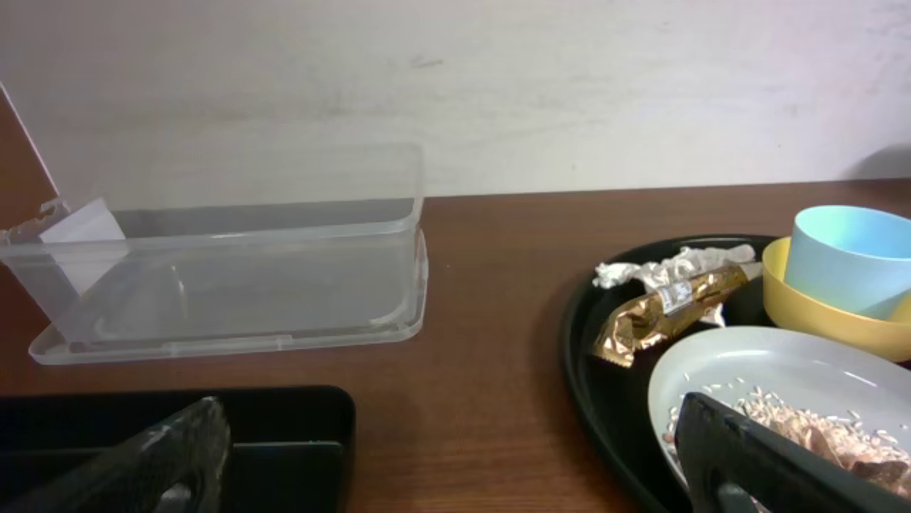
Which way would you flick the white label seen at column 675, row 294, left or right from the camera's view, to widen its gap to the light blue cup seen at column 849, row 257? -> Left.
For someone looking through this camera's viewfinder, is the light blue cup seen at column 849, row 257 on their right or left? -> Right.
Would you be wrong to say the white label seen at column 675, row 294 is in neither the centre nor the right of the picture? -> Yes.
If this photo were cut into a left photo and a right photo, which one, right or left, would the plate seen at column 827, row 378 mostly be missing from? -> Left.
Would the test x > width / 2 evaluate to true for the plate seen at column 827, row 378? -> Yes.
